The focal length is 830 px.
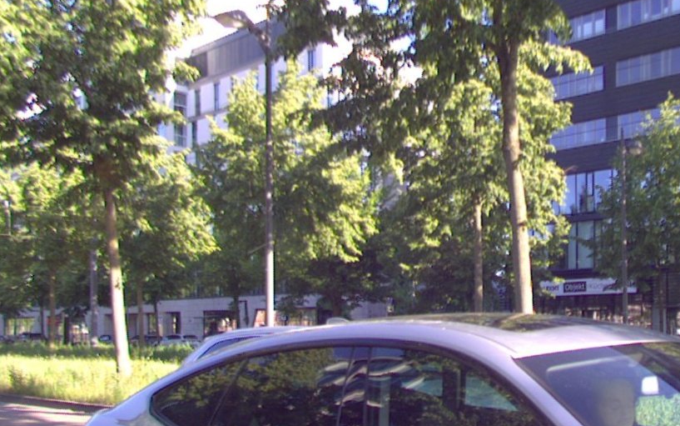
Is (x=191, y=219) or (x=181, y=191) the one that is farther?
(x=191, y=219)

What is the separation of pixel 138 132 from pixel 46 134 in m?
2.10

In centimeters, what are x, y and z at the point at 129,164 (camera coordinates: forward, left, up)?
(1712, 403, 87)

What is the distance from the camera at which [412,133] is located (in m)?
11.1

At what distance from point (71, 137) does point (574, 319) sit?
1651 centimetres

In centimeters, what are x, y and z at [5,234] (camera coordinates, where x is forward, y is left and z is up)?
(4810, 1786, -132)

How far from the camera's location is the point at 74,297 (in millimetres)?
67146

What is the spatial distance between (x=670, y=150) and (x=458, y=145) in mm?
11254

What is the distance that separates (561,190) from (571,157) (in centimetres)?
2582

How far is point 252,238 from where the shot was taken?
3182cm

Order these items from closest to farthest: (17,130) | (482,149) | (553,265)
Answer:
(17,130) < (482,149) < (553,265)

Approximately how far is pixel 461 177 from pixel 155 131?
33.2 ft

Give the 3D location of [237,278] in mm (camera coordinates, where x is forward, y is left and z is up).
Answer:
(52572, 6151, -3962)

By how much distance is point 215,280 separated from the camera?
5589 centimetres

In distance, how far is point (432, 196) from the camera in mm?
25177

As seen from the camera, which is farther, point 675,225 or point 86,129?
point 675,225

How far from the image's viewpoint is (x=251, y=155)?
100ft

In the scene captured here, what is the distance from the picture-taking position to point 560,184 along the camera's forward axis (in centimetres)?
2662

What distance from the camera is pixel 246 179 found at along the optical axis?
30.7m

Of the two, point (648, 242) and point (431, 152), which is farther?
point (648, 242)

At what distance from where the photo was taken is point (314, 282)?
4339 centimetres

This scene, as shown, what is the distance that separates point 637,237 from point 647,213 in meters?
0.99

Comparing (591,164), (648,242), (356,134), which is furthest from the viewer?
(591,164)
